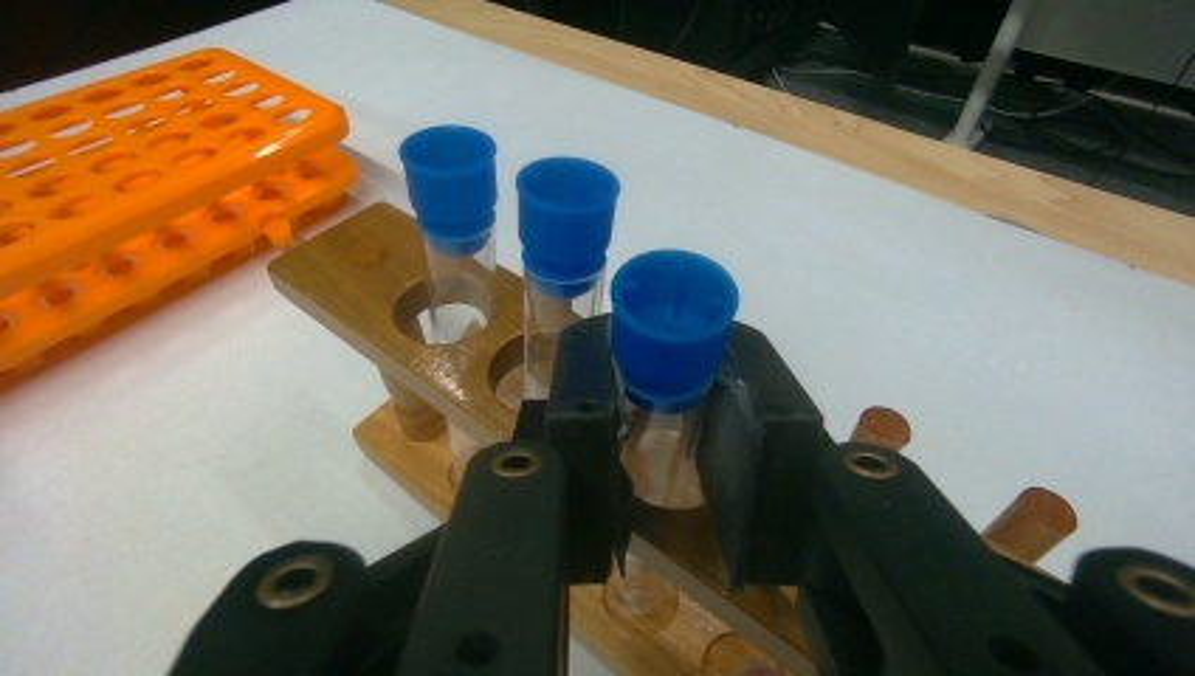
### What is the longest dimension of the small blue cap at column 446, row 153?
Around 2.2 centimetres long.

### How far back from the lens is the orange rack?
About 24.9 centimetres.

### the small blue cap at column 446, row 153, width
Something like 1.4 centimetres.

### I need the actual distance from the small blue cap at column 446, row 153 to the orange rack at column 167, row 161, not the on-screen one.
21.1 centimetres or so.

